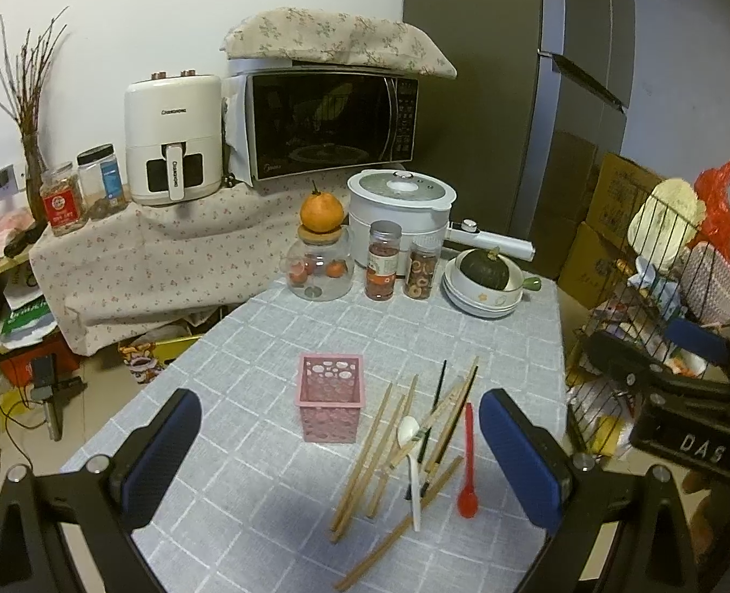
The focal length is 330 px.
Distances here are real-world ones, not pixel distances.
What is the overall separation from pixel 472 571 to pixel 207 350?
1.664 ft

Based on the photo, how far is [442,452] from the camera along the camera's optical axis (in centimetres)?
40.0

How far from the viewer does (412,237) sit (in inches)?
24.85

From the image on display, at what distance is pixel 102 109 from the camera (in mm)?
566

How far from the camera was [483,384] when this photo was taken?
1.636 ft

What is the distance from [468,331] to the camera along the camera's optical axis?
1.953 ft

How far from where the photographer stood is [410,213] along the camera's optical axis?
611mm

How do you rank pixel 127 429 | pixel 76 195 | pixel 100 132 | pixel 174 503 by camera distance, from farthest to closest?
pixel 100 132 → pixel 76 195 → pixel 127 429 → pixel 174 503

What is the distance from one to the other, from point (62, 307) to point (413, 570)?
2.738 ft

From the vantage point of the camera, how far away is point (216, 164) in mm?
667

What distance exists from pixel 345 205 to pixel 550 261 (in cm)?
75.1

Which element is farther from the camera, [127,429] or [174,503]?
[127,429]

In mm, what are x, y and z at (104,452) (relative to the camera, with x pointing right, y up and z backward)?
(-361, -222, -320)

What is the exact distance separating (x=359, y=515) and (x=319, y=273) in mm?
425

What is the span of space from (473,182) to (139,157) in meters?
0.892

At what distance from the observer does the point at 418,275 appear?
637mm

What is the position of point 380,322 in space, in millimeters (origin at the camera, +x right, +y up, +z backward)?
(28, -46, -602)

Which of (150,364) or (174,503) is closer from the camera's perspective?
(174,503)

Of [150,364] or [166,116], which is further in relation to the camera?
[150,364]

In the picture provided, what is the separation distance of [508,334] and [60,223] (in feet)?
3.158

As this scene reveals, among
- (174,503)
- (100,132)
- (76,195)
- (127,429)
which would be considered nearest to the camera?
(174,503)

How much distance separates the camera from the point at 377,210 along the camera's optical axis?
24.38 inches

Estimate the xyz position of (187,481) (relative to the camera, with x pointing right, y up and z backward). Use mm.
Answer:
(-217, -232, -324)
